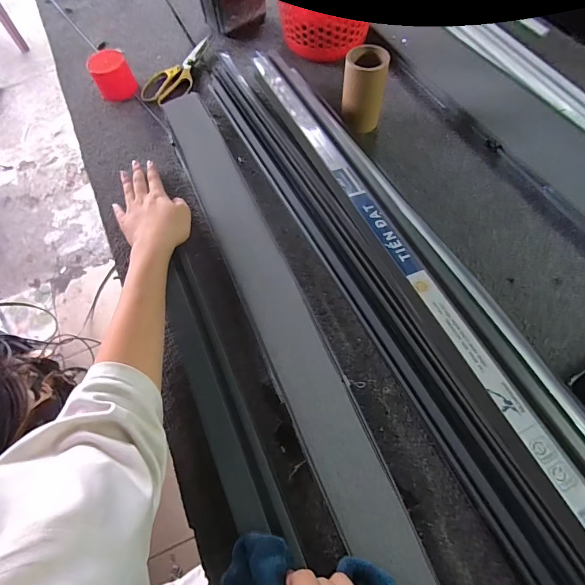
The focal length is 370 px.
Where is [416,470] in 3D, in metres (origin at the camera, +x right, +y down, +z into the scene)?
(0.123, 0.177, 0.365)

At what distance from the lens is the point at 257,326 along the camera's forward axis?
41.8 centimetres

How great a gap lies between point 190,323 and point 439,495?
31.6 centimetres

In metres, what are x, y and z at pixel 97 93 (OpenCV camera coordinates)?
(-0.344, -0.351, 0.648)

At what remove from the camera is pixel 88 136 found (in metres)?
0.602

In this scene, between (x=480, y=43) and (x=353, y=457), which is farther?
(x=480, y=43)

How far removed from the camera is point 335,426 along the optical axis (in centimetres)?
36.7

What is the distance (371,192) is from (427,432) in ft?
0.907

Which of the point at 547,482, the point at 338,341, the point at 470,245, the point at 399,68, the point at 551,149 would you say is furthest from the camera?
the point at 399,68

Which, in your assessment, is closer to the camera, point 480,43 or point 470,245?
point 470,245

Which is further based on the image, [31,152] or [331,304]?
[31,152]

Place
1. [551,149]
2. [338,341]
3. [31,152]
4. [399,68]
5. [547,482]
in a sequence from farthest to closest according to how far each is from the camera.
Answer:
[31,152] > [399,68] > [551,149] > [338,341] > [547,482]

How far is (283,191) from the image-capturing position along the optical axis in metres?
0.508

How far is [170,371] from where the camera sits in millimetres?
426

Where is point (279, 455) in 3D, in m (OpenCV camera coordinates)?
(-0.013, 0.167, 0.376)

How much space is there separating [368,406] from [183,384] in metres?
0.203

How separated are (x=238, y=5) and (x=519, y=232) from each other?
622 mm

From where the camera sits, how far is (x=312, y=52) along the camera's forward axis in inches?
24.65

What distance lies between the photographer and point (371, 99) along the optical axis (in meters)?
0.538

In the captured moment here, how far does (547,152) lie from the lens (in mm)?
556

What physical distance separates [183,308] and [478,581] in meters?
0.393

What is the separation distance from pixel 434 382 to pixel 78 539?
0.316 meters

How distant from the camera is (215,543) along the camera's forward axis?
0.345 metres
